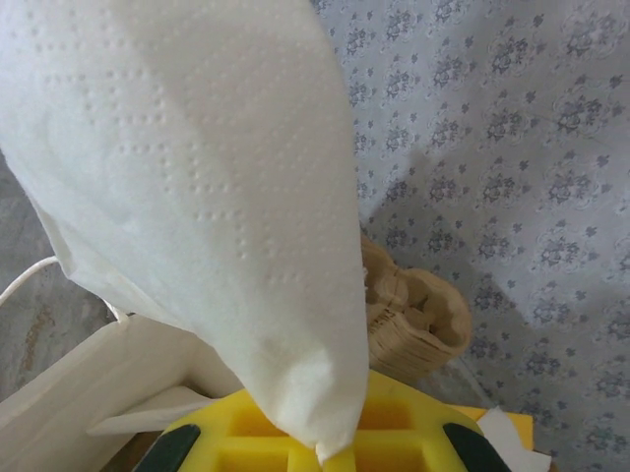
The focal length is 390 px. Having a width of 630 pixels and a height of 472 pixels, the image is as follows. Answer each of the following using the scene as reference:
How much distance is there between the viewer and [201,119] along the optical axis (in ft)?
0.166

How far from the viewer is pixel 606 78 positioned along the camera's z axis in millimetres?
429

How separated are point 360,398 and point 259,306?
0.024 m

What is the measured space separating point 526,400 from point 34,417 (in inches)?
25.18

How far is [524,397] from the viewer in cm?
58.7

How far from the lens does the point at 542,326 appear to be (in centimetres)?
54.3

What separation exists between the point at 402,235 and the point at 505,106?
0.264 metres

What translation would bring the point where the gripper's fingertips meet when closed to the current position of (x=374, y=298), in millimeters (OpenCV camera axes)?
(68, 39, 367)

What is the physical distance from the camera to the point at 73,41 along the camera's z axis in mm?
47

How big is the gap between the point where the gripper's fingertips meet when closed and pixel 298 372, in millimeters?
36

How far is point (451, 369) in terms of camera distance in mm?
609

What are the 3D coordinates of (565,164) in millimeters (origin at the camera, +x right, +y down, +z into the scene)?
(313, -90, 478)

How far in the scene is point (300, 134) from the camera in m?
0.056

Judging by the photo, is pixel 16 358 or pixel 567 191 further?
pixel 567 191

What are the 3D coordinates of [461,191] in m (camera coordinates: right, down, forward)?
(0.221, -0.069, 0.586)

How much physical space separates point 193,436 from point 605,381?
2.022 feet

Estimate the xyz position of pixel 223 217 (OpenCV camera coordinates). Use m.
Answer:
(-0.013, -0.003, 0.052)

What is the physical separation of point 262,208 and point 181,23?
0.086ft

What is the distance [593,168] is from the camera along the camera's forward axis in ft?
1.501

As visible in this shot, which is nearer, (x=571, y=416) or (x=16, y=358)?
(x=16, y=358)

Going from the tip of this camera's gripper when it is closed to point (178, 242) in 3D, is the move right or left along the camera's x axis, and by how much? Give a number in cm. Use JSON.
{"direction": "left", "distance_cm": 2.0}

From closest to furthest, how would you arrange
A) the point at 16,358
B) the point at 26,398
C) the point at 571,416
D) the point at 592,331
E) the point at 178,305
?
1. the point at 178,305
2. the point at 26,398
3. the point at 16,358
4. the point at 592,331
5. the point at 571,416

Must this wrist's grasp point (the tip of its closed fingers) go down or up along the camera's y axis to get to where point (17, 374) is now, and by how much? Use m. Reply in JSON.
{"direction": "down", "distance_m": 0.098}

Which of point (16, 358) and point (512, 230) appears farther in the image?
point (512, 230)

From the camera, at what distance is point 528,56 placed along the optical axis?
0.479 meters

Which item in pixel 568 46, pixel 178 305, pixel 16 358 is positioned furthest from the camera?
pixel 568 46

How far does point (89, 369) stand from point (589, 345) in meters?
0.579
